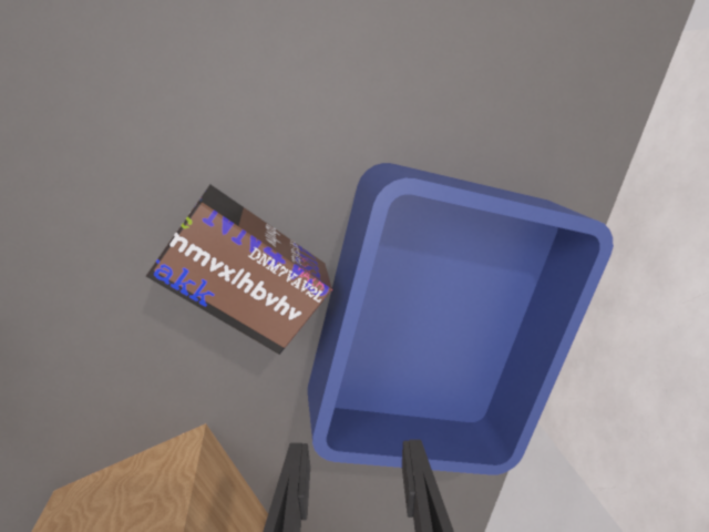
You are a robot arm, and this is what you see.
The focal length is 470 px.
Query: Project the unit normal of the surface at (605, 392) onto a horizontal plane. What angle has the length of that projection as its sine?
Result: 90°.
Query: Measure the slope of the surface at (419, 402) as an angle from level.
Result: 0°.
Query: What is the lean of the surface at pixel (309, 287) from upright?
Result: 90°.
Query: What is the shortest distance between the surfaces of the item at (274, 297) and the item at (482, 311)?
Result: 0.6 cm.
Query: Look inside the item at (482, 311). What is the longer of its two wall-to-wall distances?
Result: 11.8 cm.
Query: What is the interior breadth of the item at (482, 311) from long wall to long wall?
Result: 9.2 cm.
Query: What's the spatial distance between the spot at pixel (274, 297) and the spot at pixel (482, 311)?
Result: 10.6 cm.
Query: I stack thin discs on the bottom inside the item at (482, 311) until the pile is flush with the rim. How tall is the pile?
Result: 3.1 cm.
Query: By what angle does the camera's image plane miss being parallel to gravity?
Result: 68°.
